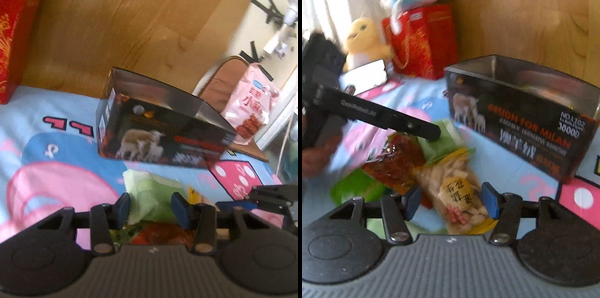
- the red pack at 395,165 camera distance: 16 cm
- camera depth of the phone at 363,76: 38 cm
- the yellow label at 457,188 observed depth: 14 cm
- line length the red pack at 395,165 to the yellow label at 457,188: 7 cm
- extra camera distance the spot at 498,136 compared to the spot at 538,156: 3 cm
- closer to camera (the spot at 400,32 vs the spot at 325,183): the spot at 325,183
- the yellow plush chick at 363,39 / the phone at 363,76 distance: 11 cm
